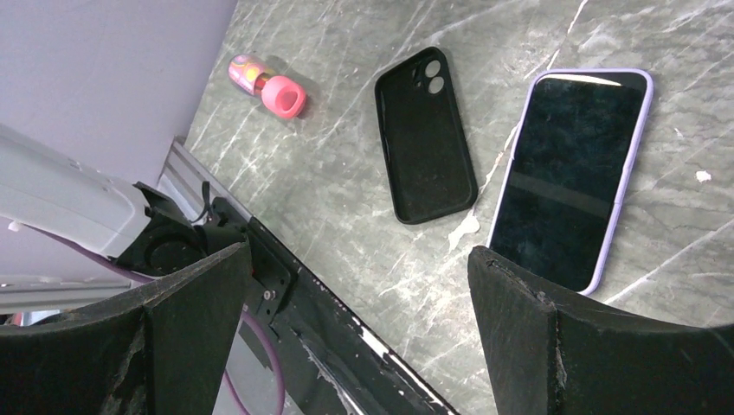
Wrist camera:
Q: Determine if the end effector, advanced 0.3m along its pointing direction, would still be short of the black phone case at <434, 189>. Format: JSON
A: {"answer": false}
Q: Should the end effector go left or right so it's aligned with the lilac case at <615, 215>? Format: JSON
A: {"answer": "right"}
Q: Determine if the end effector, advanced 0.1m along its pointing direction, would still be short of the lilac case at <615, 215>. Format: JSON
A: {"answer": false}
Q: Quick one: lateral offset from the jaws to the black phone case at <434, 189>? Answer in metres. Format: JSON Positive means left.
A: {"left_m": -0.057}
